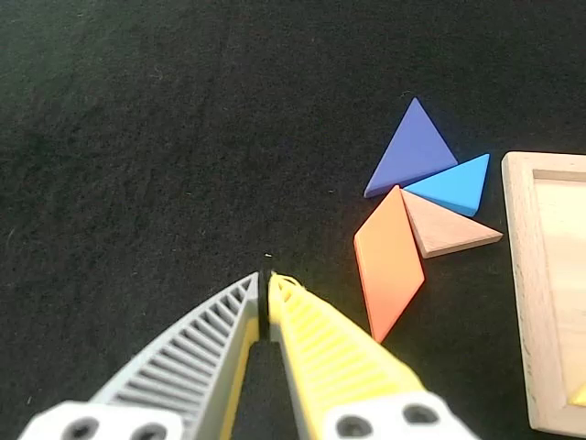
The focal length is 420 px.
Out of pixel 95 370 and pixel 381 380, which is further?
pixel 95 370

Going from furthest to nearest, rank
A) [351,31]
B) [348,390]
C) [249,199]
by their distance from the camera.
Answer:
[351,31], [249,199], [348,390]

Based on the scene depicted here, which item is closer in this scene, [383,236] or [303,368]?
[303,368]

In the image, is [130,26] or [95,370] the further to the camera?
[130,26]

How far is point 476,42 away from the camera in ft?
0.797

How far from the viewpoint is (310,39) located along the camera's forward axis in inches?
10.11

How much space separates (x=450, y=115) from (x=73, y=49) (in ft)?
0.777

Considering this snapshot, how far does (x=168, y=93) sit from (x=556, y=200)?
0.209m

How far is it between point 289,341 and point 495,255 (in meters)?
0.117

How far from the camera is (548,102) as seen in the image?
0.217 meters

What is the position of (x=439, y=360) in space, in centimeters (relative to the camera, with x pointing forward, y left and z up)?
(16.1, -6.0, -5.6)

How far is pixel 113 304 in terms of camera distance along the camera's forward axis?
0.184 metres

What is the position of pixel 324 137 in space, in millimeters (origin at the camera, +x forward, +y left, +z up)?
(219, -22, 41)

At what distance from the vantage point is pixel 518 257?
0.579 ft

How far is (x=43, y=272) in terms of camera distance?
0.195 m

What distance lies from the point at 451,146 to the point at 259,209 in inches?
3.98

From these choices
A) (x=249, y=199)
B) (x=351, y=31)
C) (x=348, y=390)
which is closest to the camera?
(x=348, y=390)

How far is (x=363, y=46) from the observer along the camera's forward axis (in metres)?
0.250

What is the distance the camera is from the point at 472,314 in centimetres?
16.8

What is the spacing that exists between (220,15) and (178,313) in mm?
199

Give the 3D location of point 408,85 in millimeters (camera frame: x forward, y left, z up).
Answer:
(231, -69, 72)

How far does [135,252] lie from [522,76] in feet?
0.726

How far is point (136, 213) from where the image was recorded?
0.206 metres
